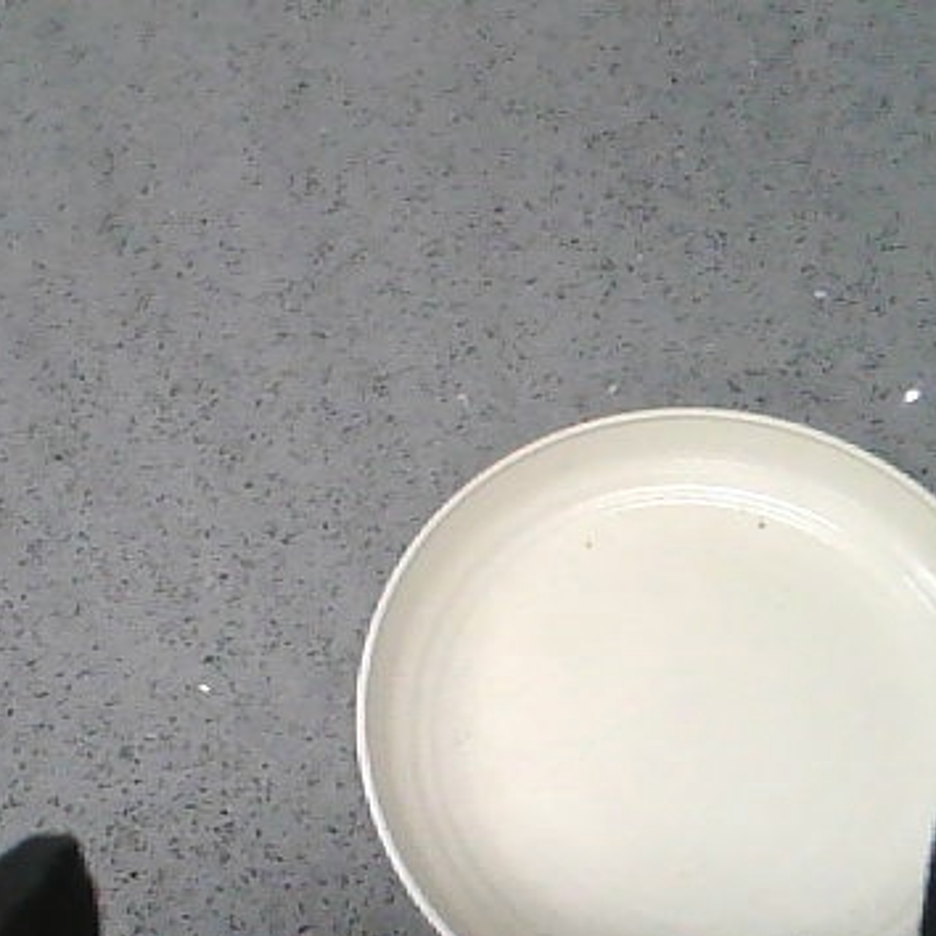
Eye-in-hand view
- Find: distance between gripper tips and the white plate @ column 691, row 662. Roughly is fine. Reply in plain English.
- The straight-line distance between the gripper tips and the white plate @ column 691, row 662 is 28cm.
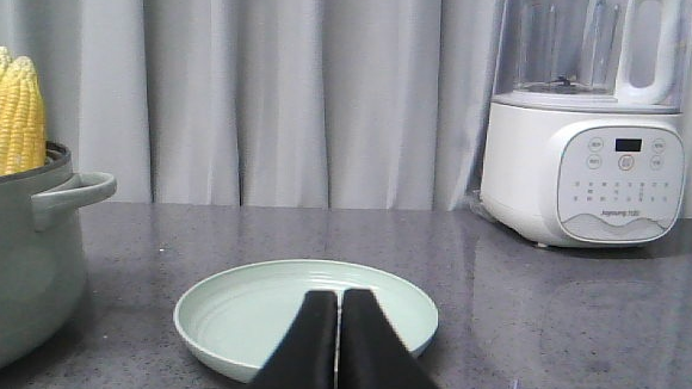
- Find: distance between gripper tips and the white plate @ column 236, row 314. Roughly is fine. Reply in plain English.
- The straight-line distance between the gripper tips and the white plate @ column 236, row 314 is 37cm.
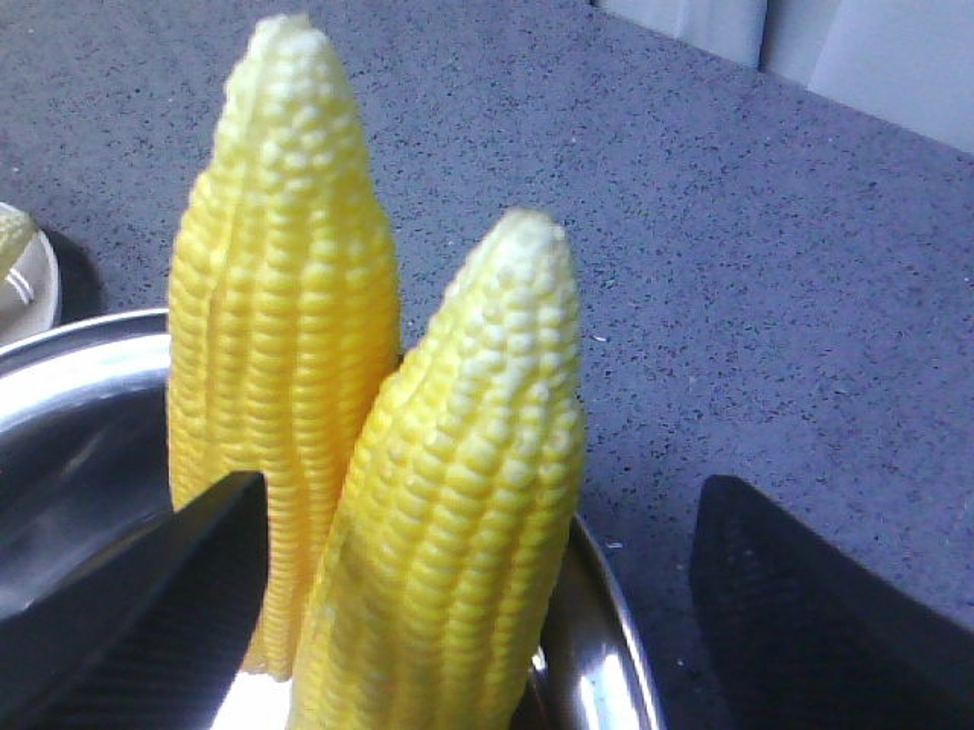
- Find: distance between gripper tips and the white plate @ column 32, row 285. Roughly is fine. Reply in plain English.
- The straight-line distance between the gripper tips and the white plate @ column 32, row 285 is 35cm.
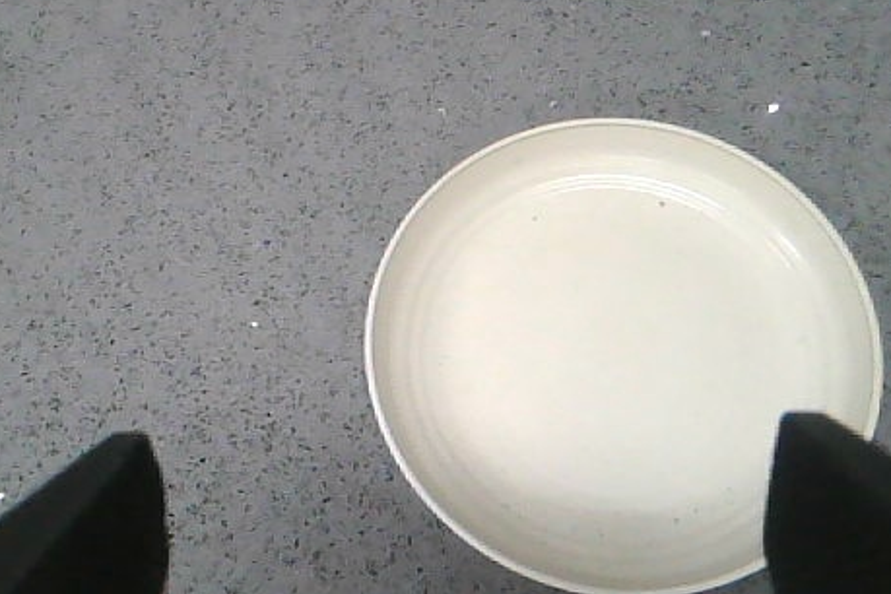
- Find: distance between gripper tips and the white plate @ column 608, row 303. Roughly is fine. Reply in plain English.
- The straight-line distance between the gripper tips and the white plate @ column 608, row 303 is 28cm.
